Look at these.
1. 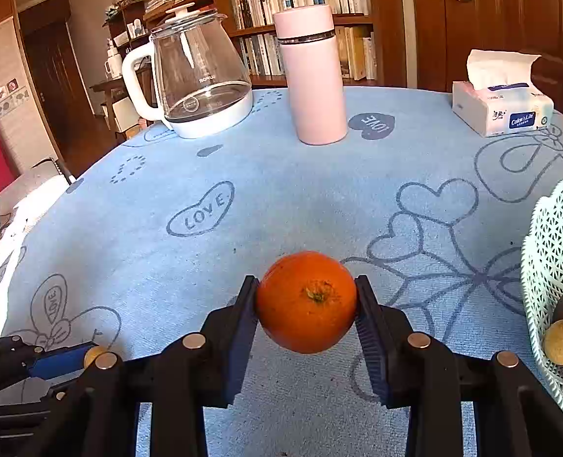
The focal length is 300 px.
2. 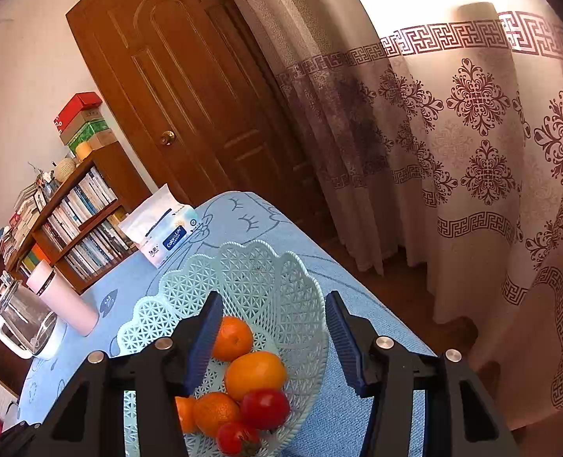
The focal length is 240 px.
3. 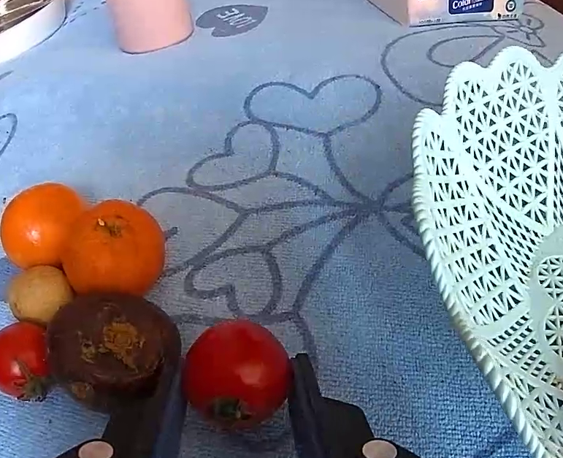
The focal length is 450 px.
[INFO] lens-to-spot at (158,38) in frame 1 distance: 36 cm
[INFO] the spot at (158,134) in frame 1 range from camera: 47 cm
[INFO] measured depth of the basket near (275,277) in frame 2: 20 cm
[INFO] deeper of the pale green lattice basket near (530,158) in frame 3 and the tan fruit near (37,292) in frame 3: the pale green lattice basket
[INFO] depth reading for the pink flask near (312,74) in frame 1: 29 cm
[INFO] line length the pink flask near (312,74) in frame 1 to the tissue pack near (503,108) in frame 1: 23 cm
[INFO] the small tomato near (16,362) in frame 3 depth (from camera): 12 cm
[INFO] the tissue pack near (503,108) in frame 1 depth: 27 cm
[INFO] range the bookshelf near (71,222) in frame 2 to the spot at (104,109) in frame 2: 67 cm
